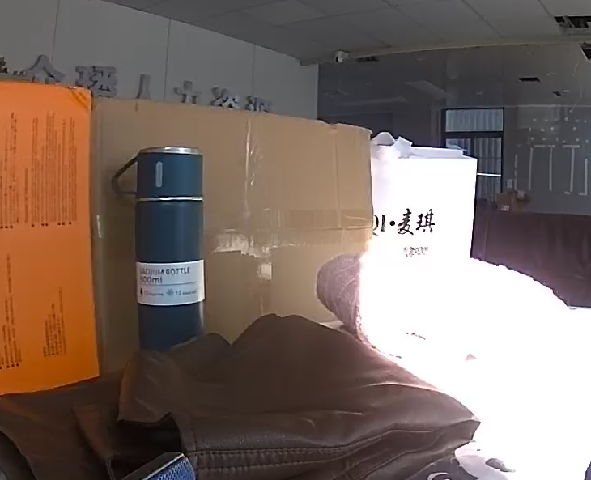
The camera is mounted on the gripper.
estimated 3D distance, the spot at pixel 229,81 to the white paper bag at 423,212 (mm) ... 4785
